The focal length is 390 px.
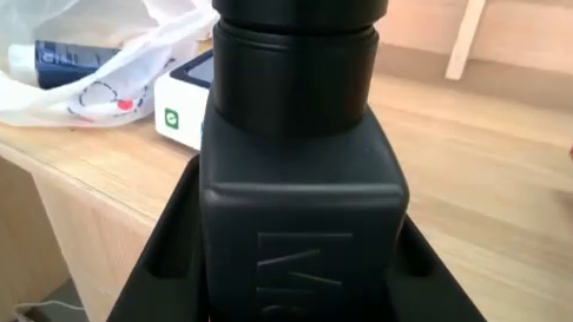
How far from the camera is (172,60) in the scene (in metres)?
0.375

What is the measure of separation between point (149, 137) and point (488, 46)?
0.466m

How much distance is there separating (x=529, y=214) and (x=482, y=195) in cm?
3.2

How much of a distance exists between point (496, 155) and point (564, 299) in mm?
155

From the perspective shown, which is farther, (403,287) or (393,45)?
(393,45)

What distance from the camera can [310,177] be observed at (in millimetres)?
66

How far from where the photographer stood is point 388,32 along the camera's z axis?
0.623 m

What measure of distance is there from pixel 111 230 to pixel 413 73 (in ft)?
1.367

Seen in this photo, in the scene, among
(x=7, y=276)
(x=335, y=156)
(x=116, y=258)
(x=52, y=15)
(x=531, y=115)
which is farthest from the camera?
(x=7, y=276)

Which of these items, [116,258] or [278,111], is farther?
[116,258]

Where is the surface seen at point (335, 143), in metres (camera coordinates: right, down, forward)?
(0.009, -0.003, 0.075)

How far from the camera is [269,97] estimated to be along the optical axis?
7.1cm

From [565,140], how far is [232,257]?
1.351 feet

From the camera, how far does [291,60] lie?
6.7cm

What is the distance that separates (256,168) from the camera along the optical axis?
67mm

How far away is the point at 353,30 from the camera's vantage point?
6.9 cm

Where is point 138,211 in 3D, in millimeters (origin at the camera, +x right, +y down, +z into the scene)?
(-113, 39, 281)

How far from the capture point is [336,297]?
7.6 centimetres

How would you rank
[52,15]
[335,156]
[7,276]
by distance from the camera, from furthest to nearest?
[7,276] → [52,15] → [335,156]

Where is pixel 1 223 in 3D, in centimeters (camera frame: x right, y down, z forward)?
(-85.1, 18.6, 105.3)

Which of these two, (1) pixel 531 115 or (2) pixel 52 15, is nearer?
(1) pixel 531 115

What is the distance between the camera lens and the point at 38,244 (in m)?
1.172

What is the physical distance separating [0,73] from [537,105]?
0.574 m
